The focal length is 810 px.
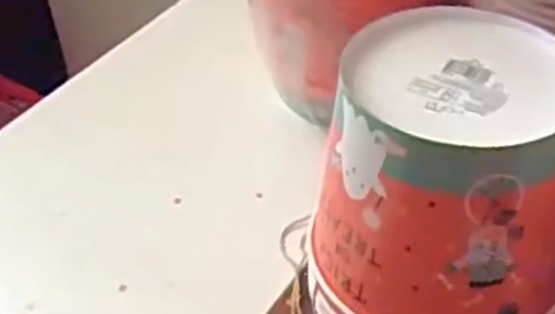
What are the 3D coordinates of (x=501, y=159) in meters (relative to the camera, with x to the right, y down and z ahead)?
(0.108, 0.001, 0.384)

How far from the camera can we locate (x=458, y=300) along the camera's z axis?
0.429 m

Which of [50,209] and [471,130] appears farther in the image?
[50,209]

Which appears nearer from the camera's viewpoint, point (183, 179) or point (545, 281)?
point (545, 281)

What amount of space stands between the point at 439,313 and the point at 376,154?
10.0 cm

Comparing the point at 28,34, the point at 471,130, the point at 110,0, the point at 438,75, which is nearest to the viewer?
the point at 471,130

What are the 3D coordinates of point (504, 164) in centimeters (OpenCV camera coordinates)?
(10.9, 0.4, 38.5)

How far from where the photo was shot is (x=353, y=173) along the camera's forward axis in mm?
424

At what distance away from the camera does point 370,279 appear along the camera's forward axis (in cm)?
44.9

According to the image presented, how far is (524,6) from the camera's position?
489 mm

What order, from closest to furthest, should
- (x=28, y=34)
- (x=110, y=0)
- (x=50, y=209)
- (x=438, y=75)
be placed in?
(x=438, y=75)
(x=50, y=209)
(x=110, y=0)
(x=28, y=34)

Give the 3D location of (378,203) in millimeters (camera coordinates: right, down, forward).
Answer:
(52, 24, 415)

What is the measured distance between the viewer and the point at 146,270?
552mm

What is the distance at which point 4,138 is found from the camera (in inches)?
25.42

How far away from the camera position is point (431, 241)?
0.411 meters

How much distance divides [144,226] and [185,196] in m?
0.040

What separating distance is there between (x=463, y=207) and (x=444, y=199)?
0.39 inches

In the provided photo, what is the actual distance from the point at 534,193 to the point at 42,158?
1.251ft

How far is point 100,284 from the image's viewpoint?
53.9 cm

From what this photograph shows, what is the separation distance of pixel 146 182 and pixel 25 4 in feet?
2.779

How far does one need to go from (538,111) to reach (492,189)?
4.9 centimetres

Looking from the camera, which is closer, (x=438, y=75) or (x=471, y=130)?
(x=471, y=130)

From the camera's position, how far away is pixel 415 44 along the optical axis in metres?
0.460
